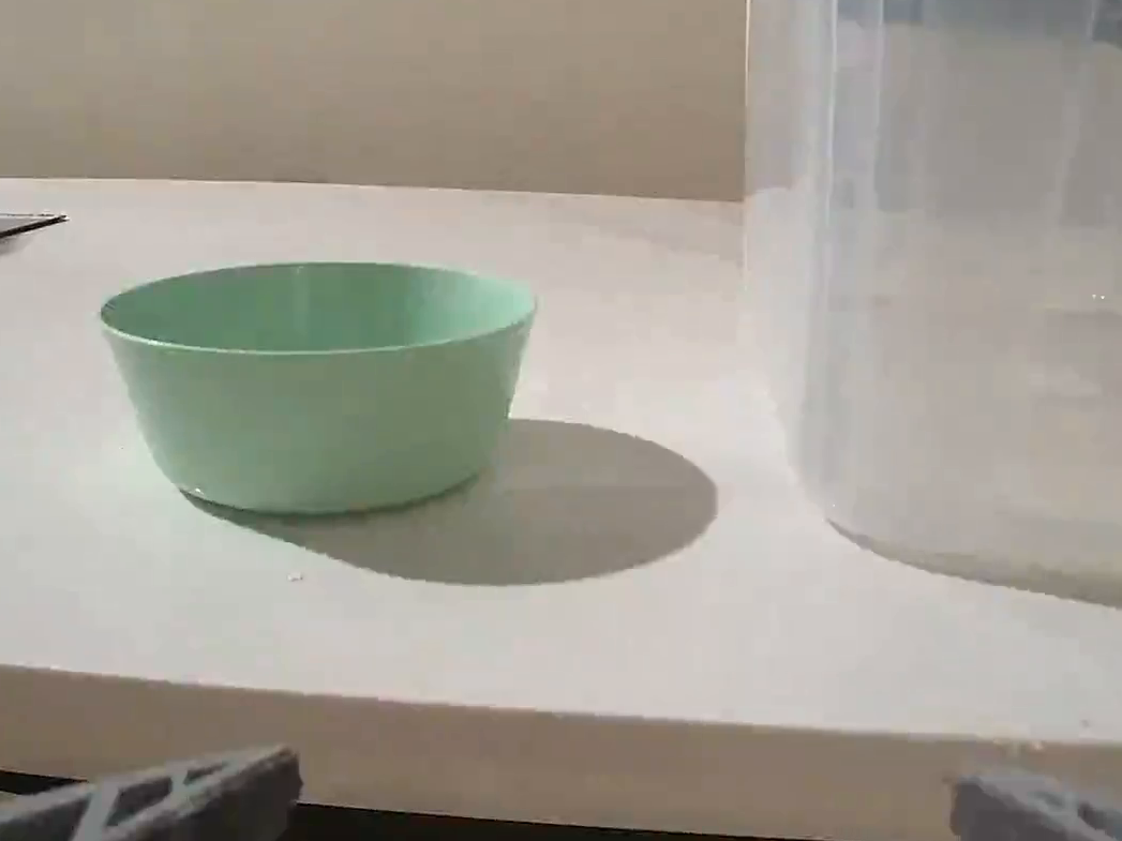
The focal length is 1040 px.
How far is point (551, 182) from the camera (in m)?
1.163
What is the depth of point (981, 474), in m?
0.241
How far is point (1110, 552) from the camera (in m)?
0.250
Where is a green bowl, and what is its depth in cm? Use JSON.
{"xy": [285, 384], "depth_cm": 23.7}
